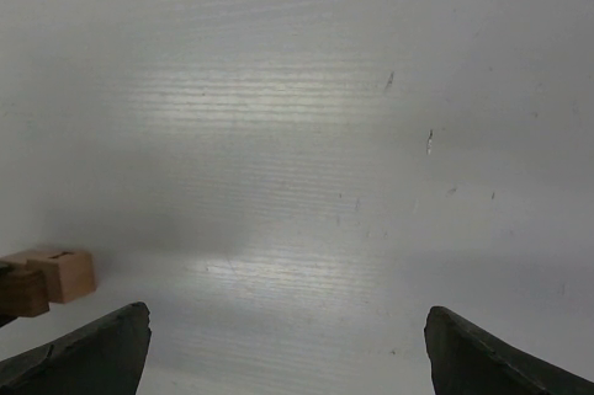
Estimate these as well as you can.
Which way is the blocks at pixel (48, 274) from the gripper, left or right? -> left
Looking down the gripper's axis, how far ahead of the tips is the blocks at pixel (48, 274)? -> 4.5 in
